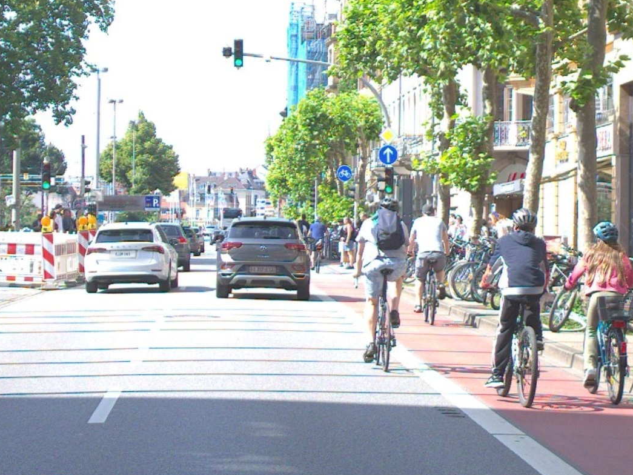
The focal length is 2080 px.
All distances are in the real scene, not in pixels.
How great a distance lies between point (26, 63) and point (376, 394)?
2284 inches

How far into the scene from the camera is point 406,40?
131ft

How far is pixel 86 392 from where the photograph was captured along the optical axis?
17.6 meters

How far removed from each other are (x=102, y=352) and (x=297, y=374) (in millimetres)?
3541

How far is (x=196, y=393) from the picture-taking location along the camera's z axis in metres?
17.5

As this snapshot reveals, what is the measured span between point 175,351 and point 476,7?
23.1 feet

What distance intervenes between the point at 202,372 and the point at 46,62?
56640 millimetres

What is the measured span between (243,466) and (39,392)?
5421 mm

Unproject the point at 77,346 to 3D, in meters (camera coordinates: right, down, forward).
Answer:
(-2.77, 1.26, 24.12)

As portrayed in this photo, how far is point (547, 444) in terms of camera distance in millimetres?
14157

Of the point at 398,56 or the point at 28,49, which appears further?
the point at 28,49

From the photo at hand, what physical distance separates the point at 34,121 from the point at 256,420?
60.6m

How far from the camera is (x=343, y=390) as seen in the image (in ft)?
59.6

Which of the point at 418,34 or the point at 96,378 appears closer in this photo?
the point at 96,378

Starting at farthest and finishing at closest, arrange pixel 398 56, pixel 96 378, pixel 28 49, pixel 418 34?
pixel 28 49 → pixel 398 56 → pixel 418 34 → pixel 96 378

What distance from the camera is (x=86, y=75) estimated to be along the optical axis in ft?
247

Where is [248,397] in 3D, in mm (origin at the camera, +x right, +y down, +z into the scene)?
(-560, 1318, 17185)

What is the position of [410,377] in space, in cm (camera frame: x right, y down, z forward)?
(90, 134, 1993)

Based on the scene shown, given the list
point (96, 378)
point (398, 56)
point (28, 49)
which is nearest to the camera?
point (96, 378)

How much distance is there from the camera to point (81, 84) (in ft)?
245

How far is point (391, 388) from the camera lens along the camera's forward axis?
18508 mm

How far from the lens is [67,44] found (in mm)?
76329
